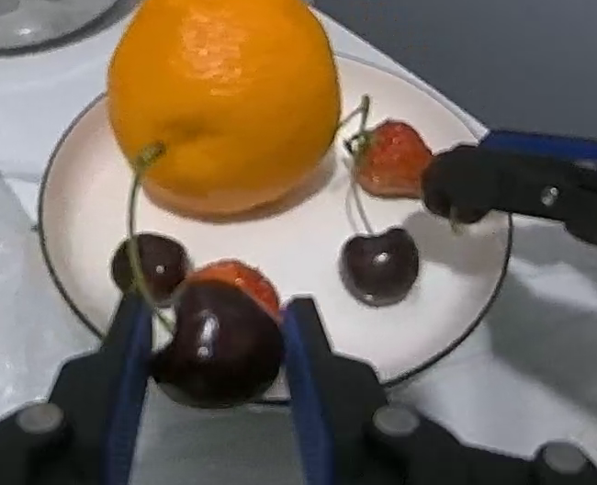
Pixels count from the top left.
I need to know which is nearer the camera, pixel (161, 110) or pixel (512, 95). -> pixel (161, 110)
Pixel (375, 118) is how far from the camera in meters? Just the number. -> 0.27
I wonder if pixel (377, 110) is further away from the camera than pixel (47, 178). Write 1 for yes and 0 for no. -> 1
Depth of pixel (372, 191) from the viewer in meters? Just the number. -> 0.24
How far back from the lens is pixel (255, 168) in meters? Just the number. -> 0.19
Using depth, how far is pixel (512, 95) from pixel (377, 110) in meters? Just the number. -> 0.26
